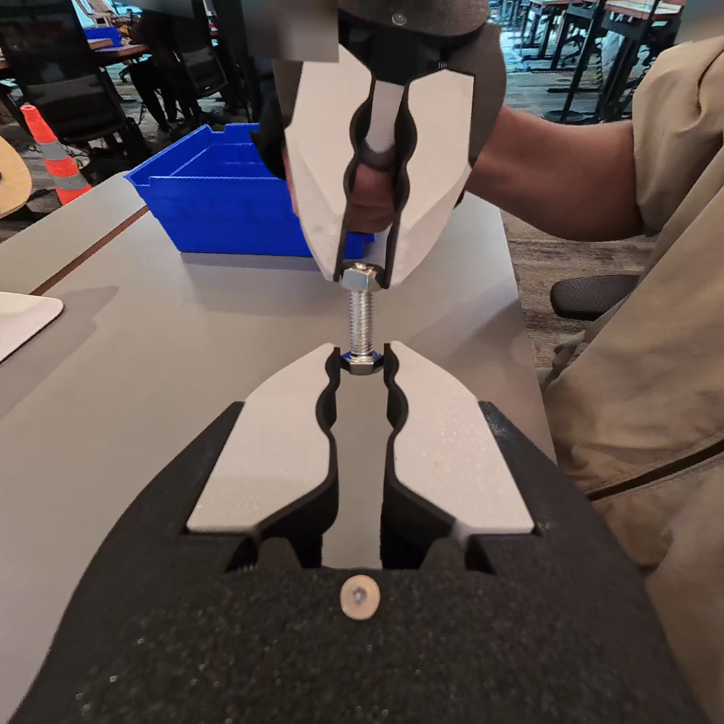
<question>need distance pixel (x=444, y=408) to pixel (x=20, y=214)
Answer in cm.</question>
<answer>336.2 cm</answer>
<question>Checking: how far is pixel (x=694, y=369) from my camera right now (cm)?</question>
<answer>22.2 cm</answer>
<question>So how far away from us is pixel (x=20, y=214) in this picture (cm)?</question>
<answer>227.8 cm</answer>
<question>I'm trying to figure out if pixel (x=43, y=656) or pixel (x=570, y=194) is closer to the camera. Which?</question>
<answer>Pixel (x=43, y=656)</answer>
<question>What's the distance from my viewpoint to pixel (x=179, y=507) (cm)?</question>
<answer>6.5 cm</answer>
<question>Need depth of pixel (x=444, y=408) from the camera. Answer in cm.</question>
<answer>9.1 cm</answer>
